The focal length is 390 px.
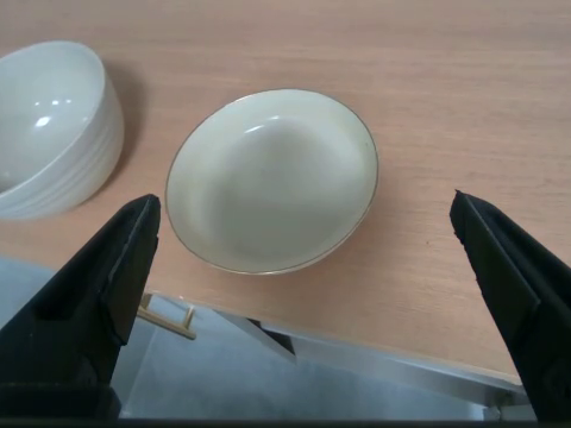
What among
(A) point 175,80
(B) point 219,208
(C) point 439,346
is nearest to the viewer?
(C) point 439,346

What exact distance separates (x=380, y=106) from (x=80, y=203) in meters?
0.247

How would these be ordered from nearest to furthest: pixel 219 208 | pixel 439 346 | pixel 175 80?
pixel 439 346
pixel 219 208
pixel 175 80

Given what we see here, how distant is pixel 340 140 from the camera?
27.5 cm

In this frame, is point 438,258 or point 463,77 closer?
point 438,258

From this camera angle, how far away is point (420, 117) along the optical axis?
0.944ft

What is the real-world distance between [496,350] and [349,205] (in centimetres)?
11.6

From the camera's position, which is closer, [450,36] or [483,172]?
[483,172]

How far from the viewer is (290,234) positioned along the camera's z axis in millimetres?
256

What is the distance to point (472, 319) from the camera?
0.686 feet

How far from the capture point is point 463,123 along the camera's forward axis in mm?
277

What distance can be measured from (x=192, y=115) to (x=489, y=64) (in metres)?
0.243

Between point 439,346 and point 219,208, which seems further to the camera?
point 219,208

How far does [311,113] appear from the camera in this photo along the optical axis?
28.4 centimetres

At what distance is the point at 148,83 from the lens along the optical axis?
0.373 meters

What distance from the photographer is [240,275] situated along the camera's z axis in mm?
247

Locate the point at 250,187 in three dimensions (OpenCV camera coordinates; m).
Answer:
(-0.025, -0.019, 0.282)

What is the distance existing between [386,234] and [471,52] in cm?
18.1

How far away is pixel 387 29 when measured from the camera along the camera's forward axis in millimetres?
348

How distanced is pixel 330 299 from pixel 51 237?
0.713 feet

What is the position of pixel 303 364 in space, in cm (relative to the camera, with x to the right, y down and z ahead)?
(4.6, 37.3, 96.4)

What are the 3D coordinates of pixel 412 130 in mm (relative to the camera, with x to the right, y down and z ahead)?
(92, -61, 283)

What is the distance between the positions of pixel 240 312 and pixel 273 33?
0.274m
